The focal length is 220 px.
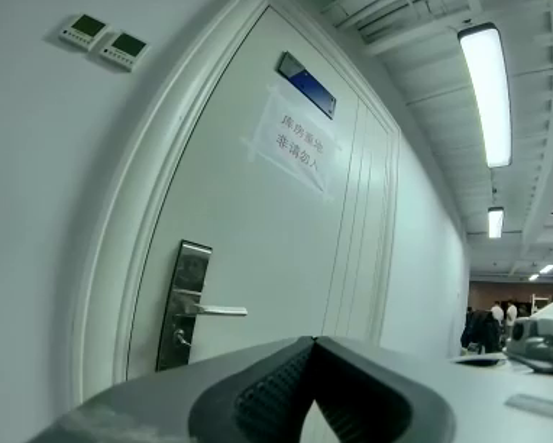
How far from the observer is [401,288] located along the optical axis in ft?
3.572

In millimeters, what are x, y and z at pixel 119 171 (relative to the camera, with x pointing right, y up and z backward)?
(-293, 92, -363)

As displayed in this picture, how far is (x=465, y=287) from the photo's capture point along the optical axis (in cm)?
282.8

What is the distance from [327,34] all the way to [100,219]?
107.9cm

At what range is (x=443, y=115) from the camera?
1.271 m

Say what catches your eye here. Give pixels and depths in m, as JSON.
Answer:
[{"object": "lock plate", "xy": [187, 304], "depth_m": 0.448}]

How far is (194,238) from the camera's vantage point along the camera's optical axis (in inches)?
18.84

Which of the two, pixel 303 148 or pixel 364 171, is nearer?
pixel 303 148

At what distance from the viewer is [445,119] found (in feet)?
4.263

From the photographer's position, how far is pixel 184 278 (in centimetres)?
45.0

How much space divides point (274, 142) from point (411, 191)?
3.540 ft

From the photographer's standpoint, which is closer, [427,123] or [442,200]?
[427,123]

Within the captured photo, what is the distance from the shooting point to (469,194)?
197.9 cm

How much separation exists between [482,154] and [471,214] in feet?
4.547

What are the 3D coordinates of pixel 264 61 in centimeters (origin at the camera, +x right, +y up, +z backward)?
(-4.9, 50.0, -59.7)

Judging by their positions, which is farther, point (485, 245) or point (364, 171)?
point (485, 245)

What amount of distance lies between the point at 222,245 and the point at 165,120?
0.997ft

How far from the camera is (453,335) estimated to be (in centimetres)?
227.4
